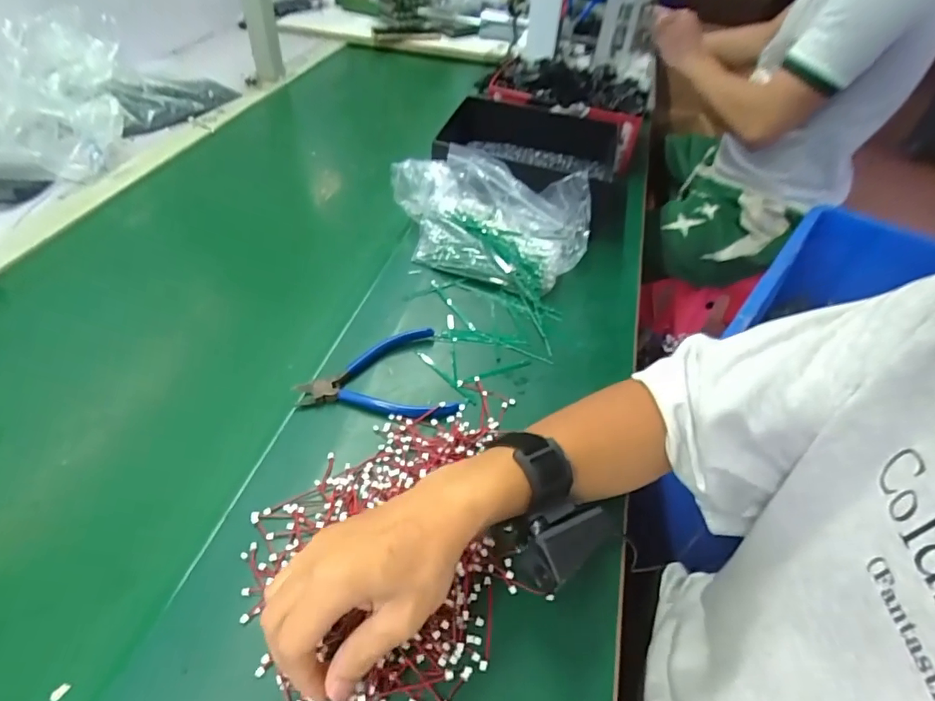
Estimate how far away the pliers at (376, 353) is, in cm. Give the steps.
Edges: (297, 387), (459, 409)
Actual span across the line of sight: about 15.1 cm
Apparent span = sqrt((459 - 297)^2 + (409 - 387)^2) = 163 px
Focal length: about 510 px
Depth = focal length * actual span / apparent span = 510 * 15.1 / 163 = 47.2 cm
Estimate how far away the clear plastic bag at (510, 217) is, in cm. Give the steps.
Edges: (392, 195), (589, 237)
Actual span across the line of sight: about 23.7 cm
Apparent span = sqrt((589 - 392)^2 + (237 - 195)^2) = 201 px
Depth = focal length * actual span / apparent span = 510 * 23.7 / 201 = 60.1 cm
